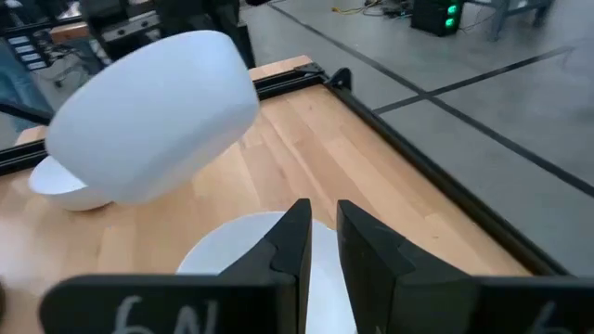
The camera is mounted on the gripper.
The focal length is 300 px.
- Quick one: depth of pixel column 303, row 195? Use centimetres.
- Approximately 46 centimeters.
- For this photo, is pixel column 413, row 90 or pixel column 303, row 93 closer to the camera?
- Closer: pixel column 303, row 93
- Camera-wise, pixel column 492, row 101 or pixel column 353, row 296, which is closer?
- Pixel column 353, row 296 is in front.
- Could you estimate how far pixel column 169, row 224 is from the camera? Use centimetres.
- Roughly 45 centimeters.
- How far away from the viewer does pixel column 545, row 163 sit? Use centimetres.
- I'd estimate 162 centimeters.
- Distance of pixel column 169, row 224 relative to pixel column 303, row 195? Use centimetres.
- 21 centimeters
- How far would I have to move to get from pixel column 492, row 101 to pixel column 353, row 296 in a straight line? Use centimetres.
- My estimate is 251 centimeters.
